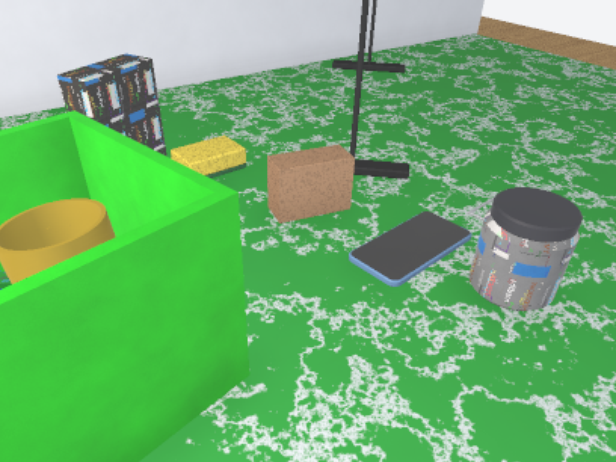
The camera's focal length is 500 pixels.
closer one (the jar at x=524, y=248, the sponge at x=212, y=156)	the jar
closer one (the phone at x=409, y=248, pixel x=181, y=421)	pixel x=181, y=421
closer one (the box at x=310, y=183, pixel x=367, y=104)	the box at x=310, y=183
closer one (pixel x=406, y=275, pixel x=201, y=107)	pixel x=406, y=275
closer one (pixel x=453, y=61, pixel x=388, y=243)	pixel x=388, y=243
